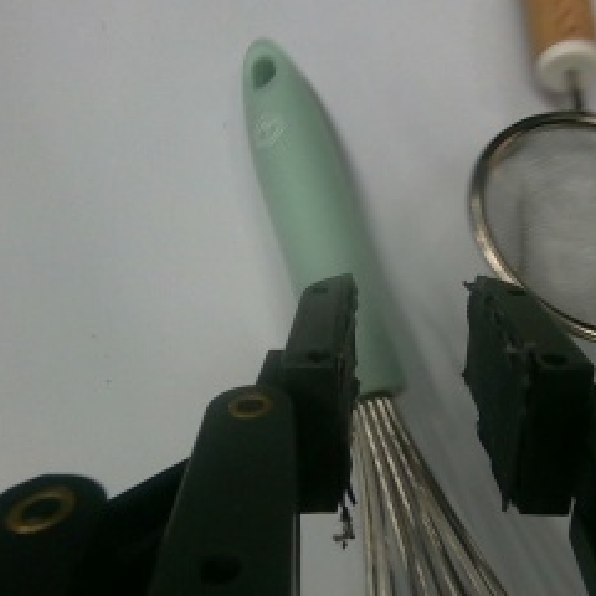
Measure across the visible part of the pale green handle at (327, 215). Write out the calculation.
True size ≈ 2.5 cm
Edge pixels: (276, 233), (356, 206)
Size in the image = sqrt((356 - 276)^2 + (233 - 206)^2) = 84 px
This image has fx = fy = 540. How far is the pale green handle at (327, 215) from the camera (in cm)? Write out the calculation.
Depth = focal length * true size / size in the image = 540 * 2.5 / 84 = 16.1 cm
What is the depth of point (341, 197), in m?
0.161
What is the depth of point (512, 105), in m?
0.182
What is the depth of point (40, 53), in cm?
20.5
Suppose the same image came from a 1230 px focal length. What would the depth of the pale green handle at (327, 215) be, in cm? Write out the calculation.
Depth = focal length * true size / size in the image = 1230 * 2.5 / 84 = 36.6 cm
